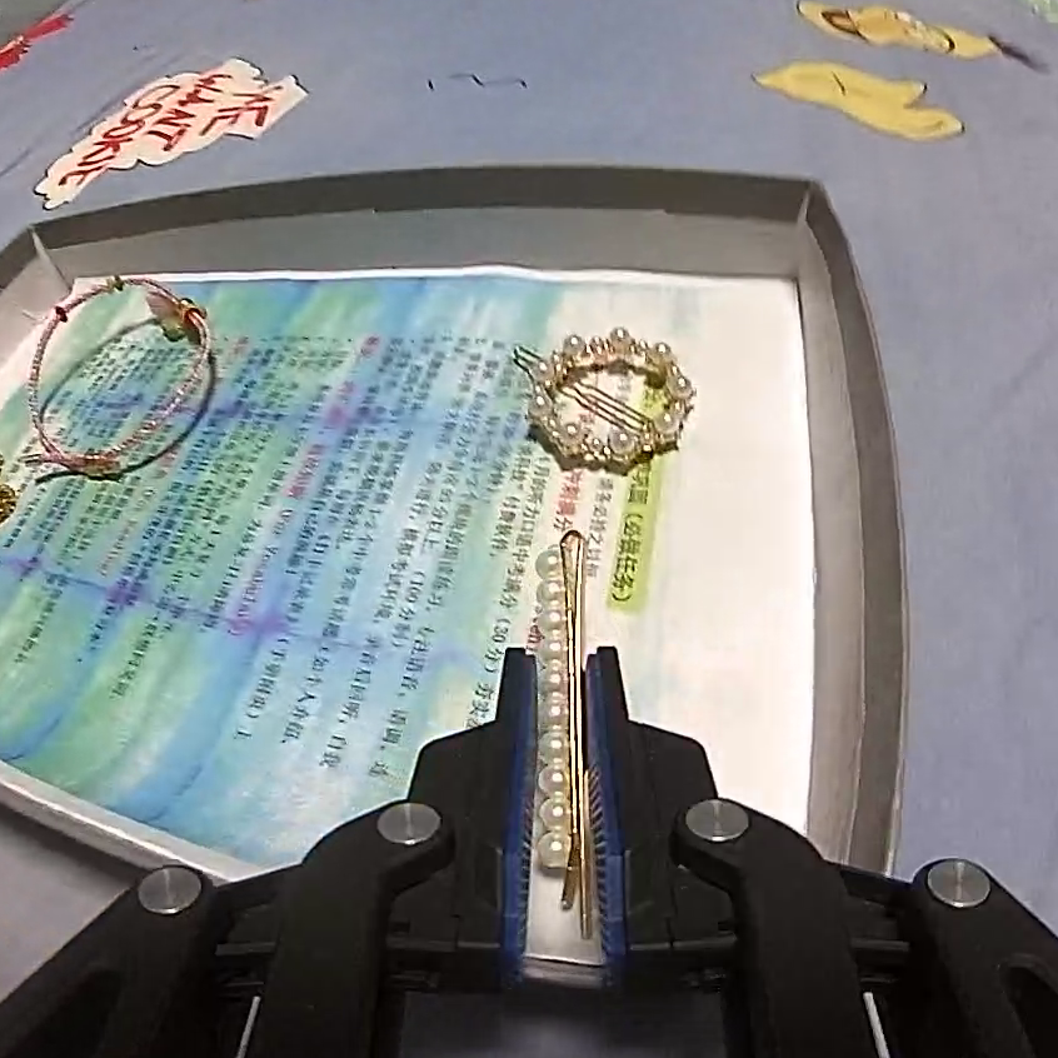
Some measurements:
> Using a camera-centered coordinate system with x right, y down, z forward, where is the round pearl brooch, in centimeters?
1.5, -2.3, 19.1
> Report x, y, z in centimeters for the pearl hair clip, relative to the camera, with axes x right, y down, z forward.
0.2, 3.4, 14.3
